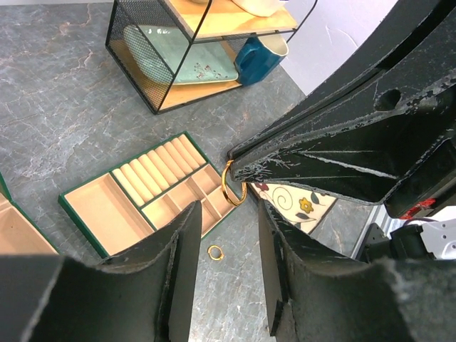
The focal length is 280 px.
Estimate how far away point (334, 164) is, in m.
0.141
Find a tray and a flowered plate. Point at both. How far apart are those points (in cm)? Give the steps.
Tray: pixel (124, 204), depth ≈ 37.3 cm
Flowered plate: pixel (208, 64), depth ≈ 57.6 cm
Offset in the image plane ≈ 28.3 cm
Depth offset = 57.6 - 37.3 = 20.3 cm
Total distance = sqrt(offset in the image plane^2 + depth offset^2) = sqrt(28.3^2 + 20.3^2) = 34.8 cm
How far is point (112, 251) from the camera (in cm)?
34.4
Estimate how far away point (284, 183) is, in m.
0.148
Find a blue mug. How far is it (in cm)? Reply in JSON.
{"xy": [261, 53], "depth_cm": 53.7}
